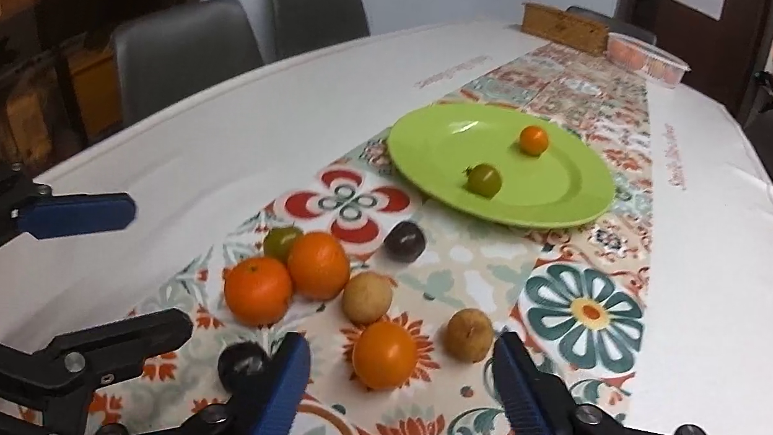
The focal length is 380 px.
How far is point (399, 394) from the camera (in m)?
0.184
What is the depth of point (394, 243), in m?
0.244
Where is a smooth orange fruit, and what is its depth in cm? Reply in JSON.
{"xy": [259, 284], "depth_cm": 19.4}
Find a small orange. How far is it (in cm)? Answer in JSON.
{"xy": [383, 357], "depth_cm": 17.1}
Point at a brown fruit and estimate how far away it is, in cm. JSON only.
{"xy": [469, 334], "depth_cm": 18.8}
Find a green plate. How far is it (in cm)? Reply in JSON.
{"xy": [566, 186], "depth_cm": 33.3}
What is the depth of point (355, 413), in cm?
17.4
